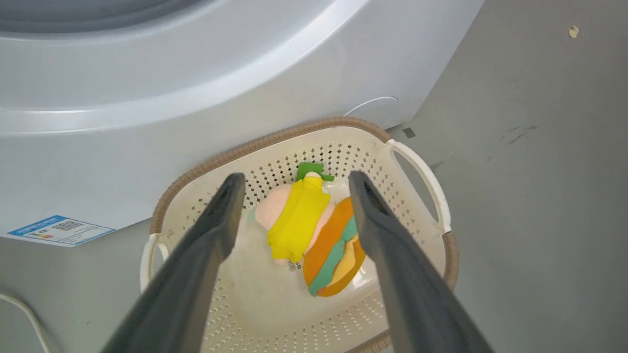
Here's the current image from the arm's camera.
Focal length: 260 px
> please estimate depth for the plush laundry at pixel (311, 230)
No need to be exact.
around 35 cm
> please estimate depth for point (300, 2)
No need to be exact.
around 20 cm
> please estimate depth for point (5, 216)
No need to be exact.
around 26 cm
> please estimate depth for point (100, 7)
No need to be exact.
around 15 cm
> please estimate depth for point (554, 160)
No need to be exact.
around 47 cm
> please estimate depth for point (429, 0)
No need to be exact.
around 23 cm
